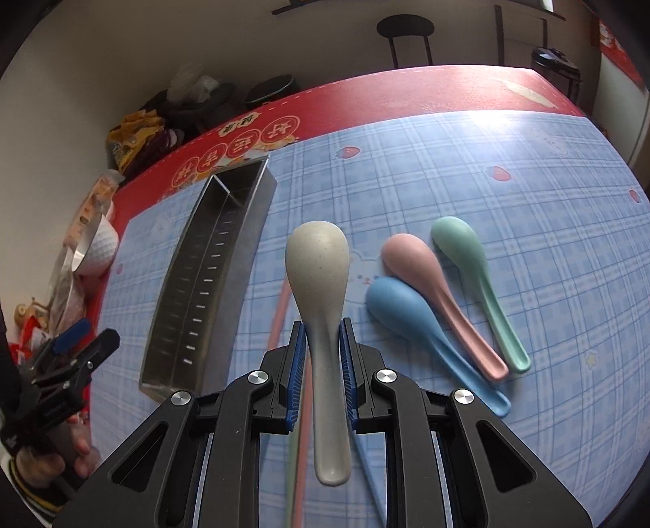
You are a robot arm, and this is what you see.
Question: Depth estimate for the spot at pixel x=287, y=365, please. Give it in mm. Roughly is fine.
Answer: 87 millimeters from the camera.

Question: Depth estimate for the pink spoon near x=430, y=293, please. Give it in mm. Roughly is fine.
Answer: The pink spoon near x=430, y=293 sits about 174 millimeters away.

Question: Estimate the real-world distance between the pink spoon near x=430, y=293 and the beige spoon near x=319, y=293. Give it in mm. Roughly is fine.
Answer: About 98 millimeters apart.

